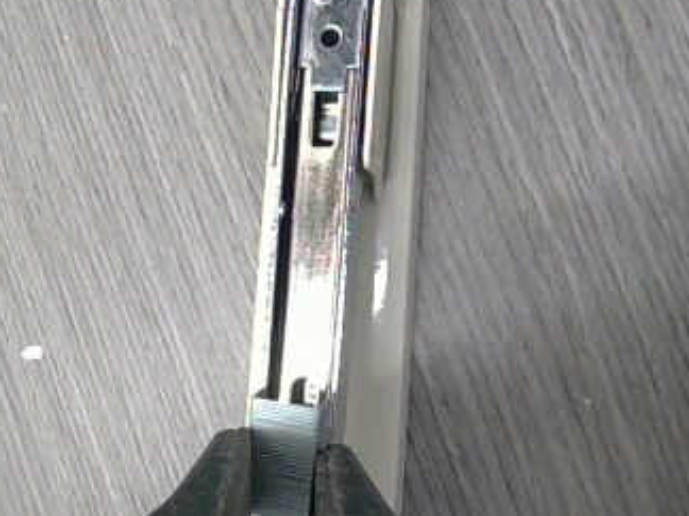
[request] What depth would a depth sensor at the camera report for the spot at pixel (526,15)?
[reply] approximately 188 mm
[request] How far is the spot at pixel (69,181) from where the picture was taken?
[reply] approximately 206 mm
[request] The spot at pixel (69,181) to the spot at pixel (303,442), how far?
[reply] approximately 103 mm
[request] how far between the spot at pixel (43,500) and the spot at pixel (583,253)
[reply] approximately 144 mm
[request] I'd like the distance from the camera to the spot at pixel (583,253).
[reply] approximately 183 mm
